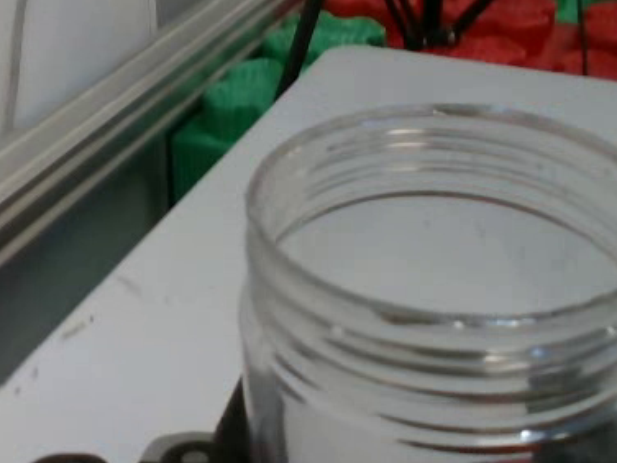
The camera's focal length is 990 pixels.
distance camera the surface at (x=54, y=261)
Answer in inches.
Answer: 37.0 in
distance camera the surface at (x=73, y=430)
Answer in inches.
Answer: 19.4 in
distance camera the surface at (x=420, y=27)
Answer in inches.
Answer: 42.0 in
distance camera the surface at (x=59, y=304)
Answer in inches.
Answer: 38.3 in
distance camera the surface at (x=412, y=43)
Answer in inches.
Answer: 42.1 in
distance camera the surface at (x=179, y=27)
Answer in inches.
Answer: 39.8 in
